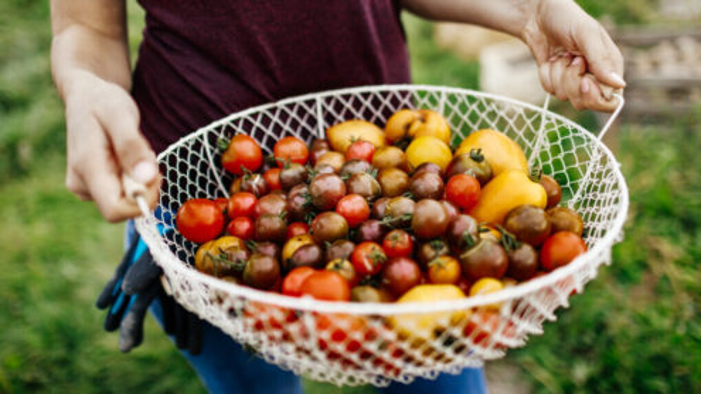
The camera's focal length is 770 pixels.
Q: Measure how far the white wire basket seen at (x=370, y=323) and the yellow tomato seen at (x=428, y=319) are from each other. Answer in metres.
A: Estimated: 0.043 metres.
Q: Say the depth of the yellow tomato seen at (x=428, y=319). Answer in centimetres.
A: 57.3 centimetres from the camera.
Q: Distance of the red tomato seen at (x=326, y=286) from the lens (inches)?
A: Looks like 23.8 inches.
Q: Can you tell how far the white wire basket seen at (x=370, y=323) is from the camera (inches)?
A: It's 22.4 inches away.
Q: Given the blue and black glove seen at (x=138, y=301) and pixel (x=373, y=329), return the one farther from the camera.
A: The farther one is the blue and black glove seen at (x=138, y=301).
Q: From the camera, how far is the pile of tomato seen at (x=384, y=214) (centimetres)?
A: Approximately 70.5 centimetres.
